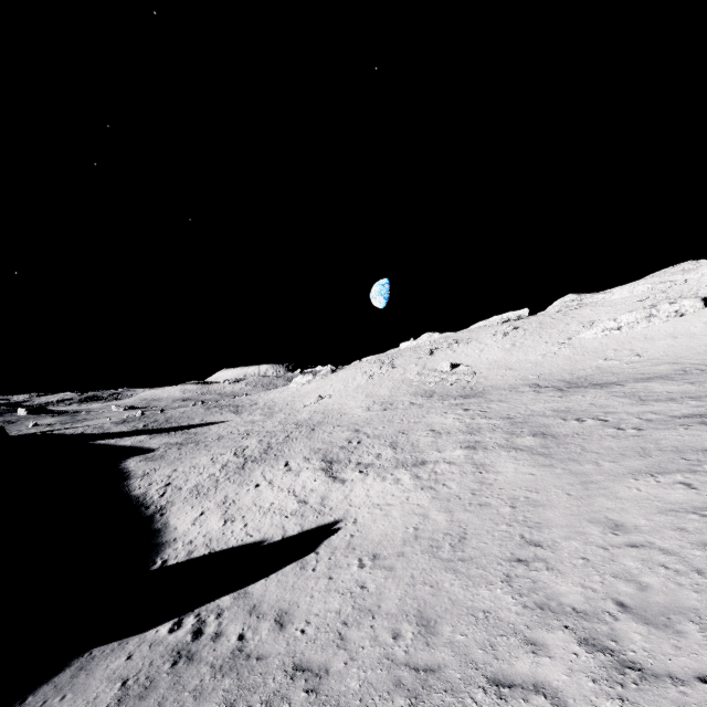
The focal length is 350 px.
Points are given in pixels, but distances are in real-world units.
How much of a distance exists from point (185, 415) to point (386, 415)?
47.1m

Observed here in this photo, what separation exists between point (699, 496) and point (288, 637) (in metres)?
12.0

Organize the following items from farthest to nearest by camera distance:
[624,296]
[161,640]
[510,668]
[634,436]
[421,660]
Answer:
[624,296] > [634,436] > [161,640] > [421,660] > [510,668]

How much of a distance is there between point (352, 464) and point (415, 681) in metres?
18.4

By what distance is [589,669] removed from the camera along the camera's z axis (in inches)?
223

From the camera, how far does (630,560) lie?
26.5 ft

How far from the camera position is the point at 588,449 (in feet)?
53.6

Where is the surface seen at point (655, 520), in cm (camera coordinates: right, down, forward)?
(805, 446, 942)

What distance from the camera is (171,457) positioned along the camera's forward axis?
36.8 metres

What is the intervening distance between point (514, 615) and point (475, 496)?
7729mm

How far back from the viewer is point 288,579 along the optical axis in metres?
12.3

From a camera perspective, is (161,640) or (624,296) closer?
(161,640)

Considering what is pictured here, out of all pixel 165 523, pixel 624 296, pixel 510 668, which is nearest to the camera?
pixel 510 668

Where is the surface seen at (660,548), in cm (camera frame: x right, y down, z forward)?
(711, 452, 820)

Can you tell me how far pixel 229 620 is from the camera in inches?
417

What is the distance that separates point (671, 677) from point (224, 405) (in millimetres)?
78150

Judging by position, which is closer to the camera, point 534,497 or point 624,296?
point 534,497

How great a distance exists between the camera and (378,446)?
27.0 m

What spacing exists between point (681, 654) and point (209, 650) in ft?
33.3

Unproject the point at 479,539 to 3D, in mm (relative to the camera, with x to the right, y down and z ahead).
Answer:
(4056, 5969, 11336)

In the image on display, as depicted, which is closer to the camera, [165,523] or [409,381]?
[165,523]

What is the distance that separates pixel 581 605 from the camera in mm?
7129

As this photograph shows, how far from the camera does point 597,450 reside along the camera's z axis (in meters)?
15.9
